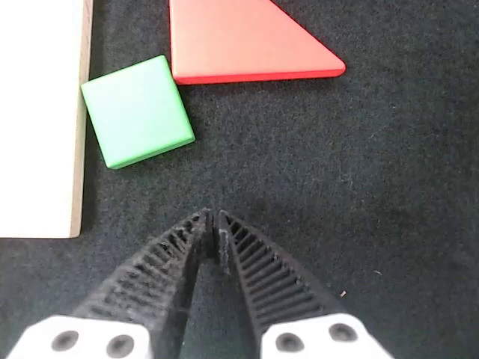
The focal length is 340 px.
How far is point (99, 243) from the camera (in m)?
0.145
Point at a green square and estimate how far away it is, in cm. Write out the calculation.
Location: (136, 111)
Edge pixels: (121, 69), (152, 156)
Span in pixels = sqrt((152 - 121)^2 + (156 - 69)^2) = 92 px
Physical span: about 4.0 cm
Distance from the camera = focal length * physical span / span in pixels = 340 * 4.0 / 92 = 14.8 cm
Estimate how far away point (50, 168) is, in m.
0.142
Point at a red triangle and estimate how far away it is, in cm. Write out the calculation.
Location: (238, 39)
Edge pixels: (170, 42), (315, 38)
Span in pixels = sqrt((315 - 170)^2 + (42 - 38)^2) = 145 px
Physical span: about 6.4 cm
Distance from the camera = focal length * physical span / span in pixels = 340 * 6.4 / 145 = 15.0 cm
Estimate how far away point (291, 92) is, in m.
0.151
